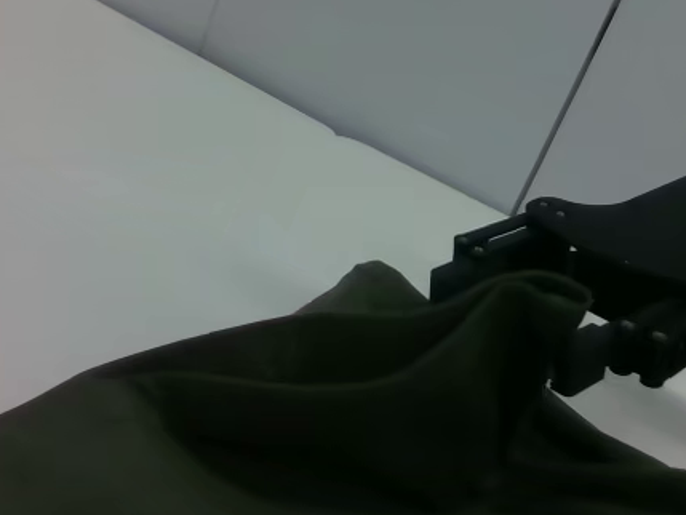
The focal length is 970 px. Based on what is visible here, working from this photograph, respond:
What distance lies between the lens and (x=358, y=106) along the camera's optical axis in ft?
3.011

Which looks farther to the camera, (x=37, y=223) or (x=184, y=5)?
(x=184, y=5)

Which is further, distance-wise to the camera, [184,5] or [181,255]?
[184,5]

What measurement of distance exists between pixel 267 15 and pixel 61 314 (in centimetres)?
59.0

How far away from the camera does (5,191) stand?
1.660 ft

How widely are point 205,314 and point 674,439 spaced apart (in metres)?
0.273

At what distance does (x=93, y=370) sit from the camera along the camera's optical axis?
36.4cm

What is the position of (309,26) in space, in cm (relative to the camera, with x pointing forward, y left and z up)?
(92.5, 3.2, 22.1)

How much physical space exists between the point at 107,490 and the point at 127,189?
287mm

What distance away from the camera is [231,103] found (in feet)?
2.812

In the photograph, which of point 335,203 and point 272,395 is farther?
point 335,203

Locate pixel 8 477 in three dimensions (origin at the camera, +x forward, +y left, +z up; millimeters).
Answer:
(306, 105, -69)

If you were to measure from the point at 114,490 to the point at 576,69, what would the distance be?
24.68 inches

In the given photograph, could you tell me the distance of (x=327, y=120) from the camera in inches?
36.68

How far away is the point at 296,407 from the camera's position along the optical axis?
352 mm

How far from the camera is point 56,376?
0.372 metres

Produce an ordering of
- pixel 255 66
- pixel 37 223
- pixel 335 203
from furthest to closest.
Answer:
pixel 255 66, pixel 335 203, pixel 37 223

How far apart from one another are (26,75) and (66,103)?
48mm

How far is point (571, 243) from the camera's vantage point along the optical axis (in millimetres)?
393

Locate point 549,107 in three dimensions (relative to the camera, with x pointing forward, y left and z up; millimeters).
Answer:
(844, -177, 129)

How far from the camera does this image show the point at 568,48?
82.9 centimetres

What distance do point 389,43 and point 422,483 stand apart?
0.593 m

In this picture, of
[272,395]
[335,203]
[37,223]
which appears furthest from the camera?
[335,203]
